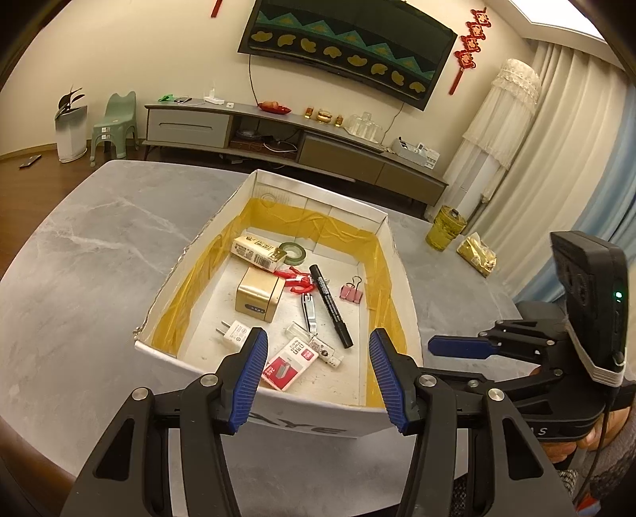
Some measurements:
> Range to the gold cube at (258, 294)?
28.1 cm
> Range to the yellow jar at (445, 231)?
59.0 cm
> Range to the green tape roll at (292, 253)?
42.1 cm
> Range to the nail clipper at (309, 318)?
32.7 cm
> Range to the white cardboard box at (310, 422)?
18.0 cm
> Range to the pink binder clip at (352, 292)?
38.6 cm
